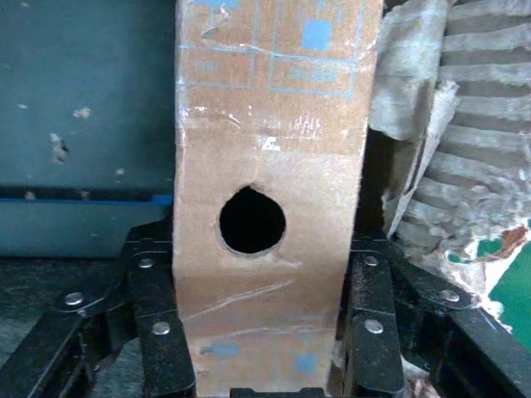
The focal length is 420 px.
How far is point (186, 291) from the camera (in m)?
0.12
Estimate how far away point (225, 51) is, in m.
0.10
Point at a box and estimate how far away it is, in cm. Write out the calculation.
Pixel: (268, 155)
Opposite edges: (175, 178), (359, 181)
Apparent span = √((359 − 175)² + (181 − 178)²) = 184 px
True span ≈ 4.8 cm
Distance from the camera = focal length × true span ÷ apparent span = 420 × 4.8 ÷ 184 = 11.0 cm
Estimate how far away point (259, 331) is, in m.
0.12
